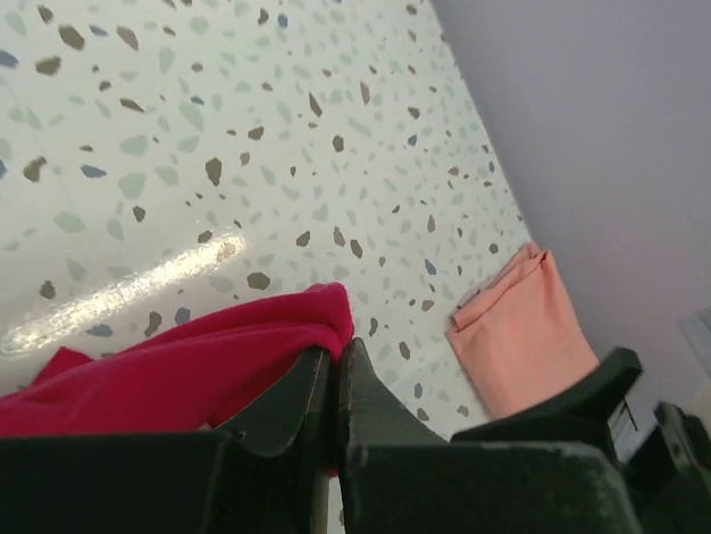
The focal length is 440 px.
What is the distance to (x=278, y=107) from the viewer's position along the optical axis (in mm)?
432

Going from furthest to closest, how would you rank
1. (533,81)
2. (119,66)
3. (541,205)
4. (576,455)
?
(541,205) → (533,81) → (119,66) → (576,455)

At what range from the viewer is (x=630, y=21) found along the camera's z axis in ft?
1.611

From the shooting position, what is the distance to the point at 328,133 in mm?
461

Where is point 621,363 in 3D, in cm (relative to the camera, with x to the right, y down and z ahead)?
(14.7, 5.3, 23.9)

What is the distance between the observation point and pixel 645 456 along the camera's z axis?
22.7 centimetres

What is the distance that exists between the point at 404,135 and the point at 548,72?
223 mm

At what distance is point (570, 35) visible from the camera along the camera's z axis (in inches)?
21.16

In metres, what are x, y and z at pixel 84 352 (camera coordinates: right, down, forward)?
(-0.188, 0.059, 0.307)

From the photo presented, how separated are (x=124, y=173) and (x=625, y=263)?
2.020 feet

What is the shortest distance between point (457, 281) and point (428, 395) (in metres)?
0.142

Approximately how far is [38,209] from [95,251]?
0.147ft

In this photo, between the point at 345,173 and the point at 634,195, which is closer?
the point at 345,173

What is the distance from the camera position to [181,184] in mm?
365

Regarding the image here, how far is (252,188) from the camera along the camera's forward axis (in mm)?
401

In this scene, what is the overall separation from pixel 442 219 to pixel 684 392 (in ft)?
1.471

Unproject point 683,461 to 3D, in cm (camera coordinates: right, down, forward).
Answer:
(14.5, 8.6, 19.0)

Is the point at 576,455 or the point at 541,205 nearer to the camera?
the point at 576,455

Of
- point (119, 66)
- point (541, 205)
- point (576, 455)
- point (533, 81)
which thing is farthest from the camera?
point (541, 205)

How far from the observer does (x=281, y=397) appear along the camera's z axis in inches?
3.59

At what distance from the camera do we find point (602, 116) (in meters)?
0.549

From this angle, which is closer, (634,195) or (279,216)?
(279,216)

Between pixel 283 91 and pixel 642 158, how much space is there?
17.31 inches
